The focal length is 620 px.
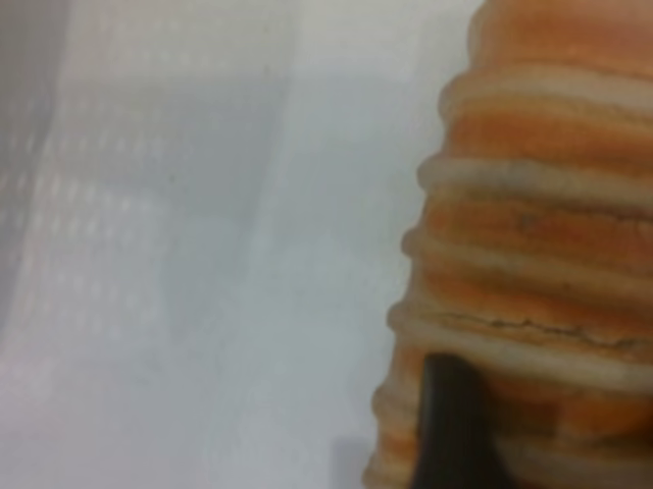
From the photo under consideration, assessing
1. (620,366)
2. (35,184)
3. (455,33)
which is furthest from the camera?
(35,184)

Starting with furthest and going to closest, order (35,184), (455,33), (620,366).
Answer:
(35,184), (455,33), (620,366)

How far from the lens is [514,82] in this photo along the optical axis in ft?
0.37

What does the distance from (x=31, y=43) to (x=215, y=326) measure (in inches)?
3.79

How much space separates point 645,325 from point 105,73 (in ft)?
0.47

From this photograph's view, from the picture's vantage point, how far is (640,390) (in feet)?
0.34

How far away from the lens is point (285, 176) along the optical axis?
160mm

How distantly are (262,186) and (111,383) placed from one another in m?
0.07

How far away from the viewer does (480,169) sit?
0.12m

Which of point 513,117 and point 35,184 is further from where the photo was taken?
point 35,184

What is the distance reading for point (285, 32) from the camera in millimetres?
161

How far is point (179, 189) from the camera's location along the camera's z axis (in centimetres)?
16.6

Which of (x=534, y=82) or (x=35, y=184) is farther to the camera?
(x=35, y=184)

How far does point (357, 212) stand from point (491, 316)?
54 millimetres

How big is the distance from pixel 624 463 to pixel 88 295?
134 mm

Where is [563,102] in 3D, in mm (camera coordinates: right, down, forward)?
(42, -26, 109)

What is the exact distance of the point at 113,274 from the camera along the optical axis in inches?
6.68

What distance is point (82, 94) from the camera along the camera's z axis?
173 mm

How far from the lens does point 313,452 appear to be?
157mm

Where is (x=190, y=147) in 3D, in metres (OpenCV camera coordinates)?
(-0.035, -0.027, 0.166)

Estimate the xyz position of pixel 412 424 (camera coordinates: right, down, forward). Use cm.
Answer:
(1.7, 3.3, 11.8)

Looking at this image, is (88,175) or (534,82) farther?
(88,175)

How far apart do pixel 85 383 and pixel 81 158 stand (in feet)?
0.20
